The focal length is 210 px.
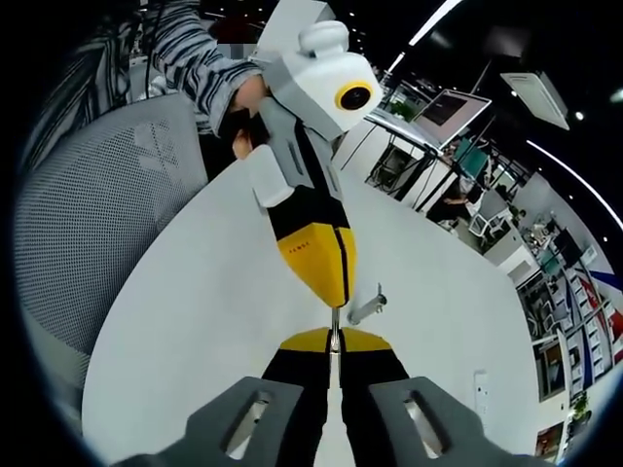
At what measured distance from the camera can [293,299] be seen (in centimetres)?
23.5

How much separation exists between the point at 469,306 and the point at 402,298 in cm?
23.6

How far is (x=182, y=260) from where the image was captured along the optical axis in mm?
201

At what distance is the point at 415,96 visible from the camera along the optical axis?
3442 millimetres

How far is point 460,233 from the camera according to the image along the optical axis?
237.7 centimetres

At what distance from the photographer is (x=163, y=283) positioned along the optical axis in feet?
0.564

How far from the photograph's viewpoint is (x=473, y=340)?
1.019ft

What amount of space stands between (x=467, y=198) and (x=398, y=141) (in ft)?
3.337

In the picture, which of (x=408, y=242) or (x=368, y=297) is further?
(x=408, y=242)

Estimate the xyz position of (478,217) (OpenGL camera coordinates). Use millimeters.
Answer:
(1810, 242, -1921)

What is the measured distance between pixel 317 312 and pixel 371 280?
10.9cm

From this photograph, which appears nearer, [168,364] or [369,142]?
[168,364]

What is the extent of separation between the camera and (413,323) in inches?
11.13

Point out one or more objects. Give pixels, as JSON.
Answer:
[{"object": "mesh chair", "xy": [89, 204]}]

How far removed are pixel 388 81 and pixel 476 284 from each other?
4.734 m

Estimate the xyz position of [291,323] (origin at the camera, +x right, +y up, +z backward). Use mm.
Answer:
(-36, -95, -214)

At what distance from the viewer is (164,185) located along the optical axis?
0.705 feet

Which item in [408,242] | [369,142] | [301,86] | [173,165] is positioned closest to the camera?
[301,86]
